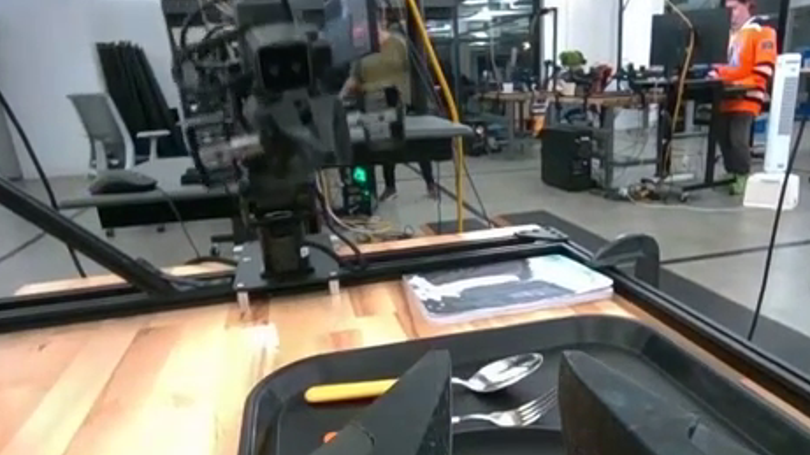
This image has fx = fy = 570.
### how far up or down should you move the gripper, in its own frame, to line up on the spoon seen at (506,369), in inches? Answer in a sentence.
Shift 8 inches down.

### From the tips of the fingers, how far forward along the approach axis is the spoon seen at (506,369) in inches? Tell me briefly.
13 inches forward.

